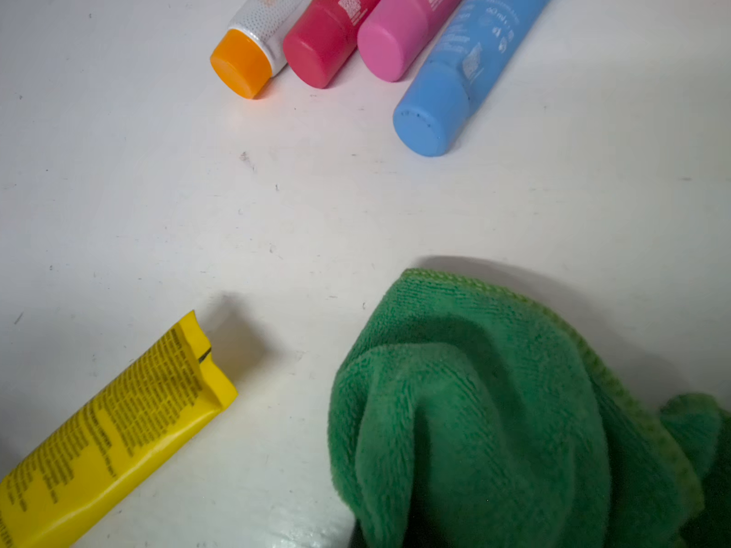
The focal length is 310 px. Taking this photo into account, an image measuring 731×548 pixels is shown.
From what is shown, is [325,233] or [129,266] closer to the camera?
[325,233]

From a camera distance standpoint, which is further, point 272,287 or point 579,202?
point 272,287

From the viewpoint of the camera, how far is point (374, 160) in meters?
0.151

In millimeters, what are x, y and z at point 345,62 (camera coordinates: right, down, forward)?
(-11, -112, 173)

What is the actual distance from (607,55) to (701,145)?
0.179ft

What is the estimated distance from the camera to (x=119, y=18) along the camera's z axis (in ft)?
0.798

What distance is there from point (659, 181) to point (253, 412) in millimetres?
189

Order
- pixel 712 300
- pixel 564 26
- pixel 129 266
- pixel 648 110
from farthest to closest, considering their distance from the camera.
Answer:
pixel 129 266, pixel 564 26, pixel 648 110, pixel 712 300

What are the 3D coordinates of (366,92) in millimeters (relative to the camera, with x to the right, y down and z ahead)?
(1, -91, 164)

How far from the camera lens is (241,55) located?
16.7cm

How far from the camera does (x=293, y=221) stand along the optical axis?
0.153m

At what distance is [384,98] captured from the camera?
16.0 centimetres

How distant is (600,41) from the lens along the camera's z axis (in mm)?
136

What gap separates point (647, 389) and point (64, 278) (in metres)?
0.284

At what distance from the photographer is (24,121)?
239 mm

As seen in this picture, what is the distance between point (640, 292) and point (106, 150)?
296mm

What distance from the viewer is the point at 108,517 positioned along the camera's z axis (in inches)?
5.52

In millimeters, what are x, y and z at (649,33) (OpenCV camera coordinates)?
(129, -102, 131)

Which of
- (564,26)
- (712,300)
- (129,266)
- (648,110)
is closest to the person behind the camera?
(712,300)

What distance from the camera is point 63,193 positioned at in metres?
0.206

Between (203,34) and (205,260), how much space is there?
15.5 cm

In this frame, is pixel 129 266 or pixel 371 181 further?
pixel 129 266

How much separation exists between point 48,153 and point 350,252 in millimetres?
234
